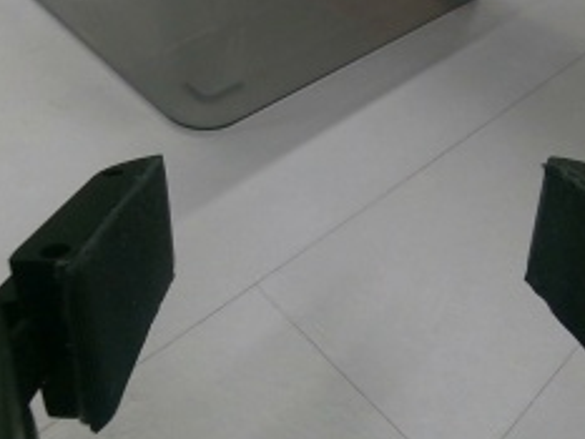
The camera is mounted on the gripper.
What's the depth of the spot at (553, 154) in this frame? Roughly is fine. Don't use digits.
Twenty-five centimetres.
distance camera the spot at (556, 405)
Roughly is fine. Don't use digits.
Seventeen centimetres.
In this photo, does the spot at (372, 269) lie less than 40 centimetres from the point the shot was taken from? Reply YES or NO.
YES.
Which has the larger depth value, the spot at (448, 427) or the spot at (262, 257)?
The spot at (262, 257).
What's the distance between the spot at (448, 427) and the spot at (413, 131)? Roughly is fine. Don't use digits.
Fourteen centimetres.
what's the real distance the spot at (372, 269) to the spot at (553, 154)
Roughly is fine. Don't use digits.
Eleven centimetres.
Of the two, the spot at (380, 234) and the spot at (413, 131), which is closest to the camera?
The spot at (380, 234).
